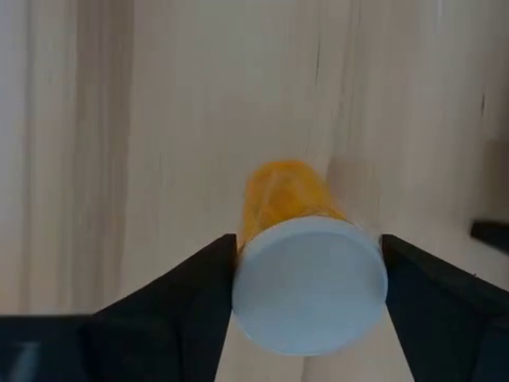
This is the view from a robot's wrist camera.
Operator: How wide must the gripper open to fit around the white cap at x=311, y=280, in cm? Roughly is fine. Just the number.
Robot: 4
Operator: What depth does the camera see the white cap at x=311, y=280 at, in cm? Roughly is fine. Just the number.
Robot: 9
